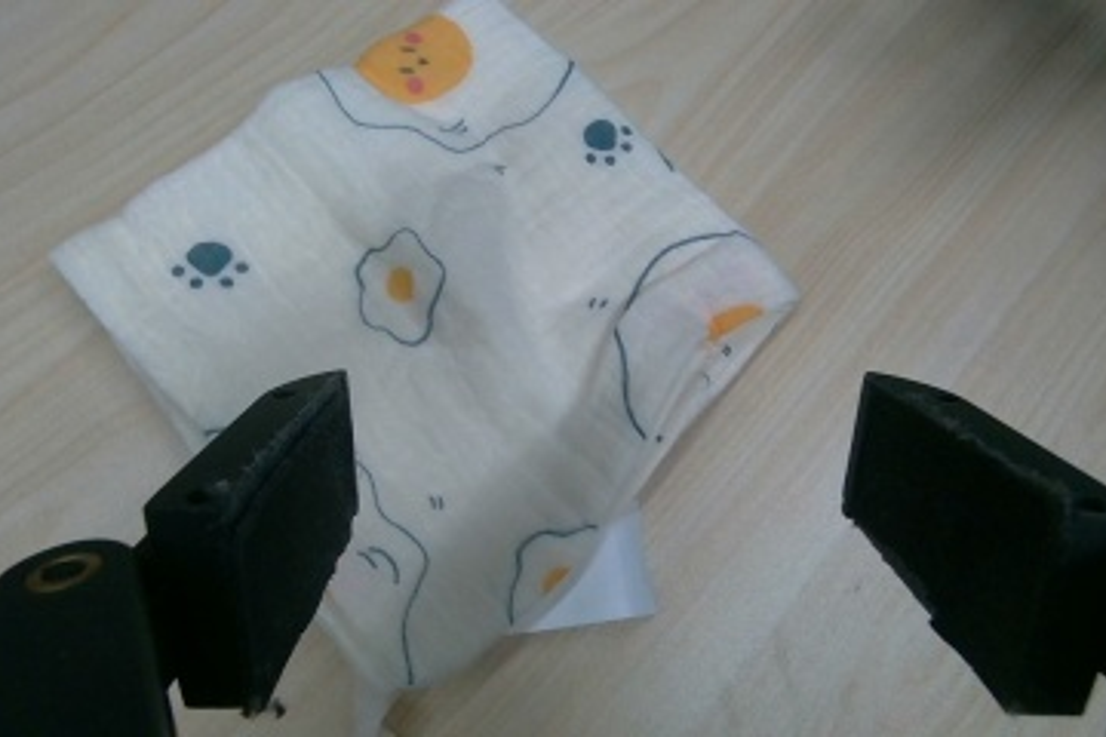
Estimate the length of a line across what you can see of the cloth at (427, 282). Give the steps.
True span ≈ 17.2 cm
Opposite edges: (297, 82), (643, 615)
Span in the image = √((643 − 297)² + (615 − 82)²) = 635 px
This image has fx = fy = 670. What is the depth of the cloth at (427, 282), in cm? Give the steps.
Depth = focal length × true span / span in the image = 670 × 17.2 / 635 = 18.1 cm
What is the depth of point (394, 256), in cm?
17.6
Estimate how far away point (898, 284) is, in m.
0.204
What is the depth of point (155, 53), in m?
0.206
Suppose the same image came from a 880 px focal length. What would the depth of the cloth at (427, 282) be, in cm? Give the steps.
Depth = focal length × true span / span in the image = 880 × 17.2 / 635 = 23.8 cm
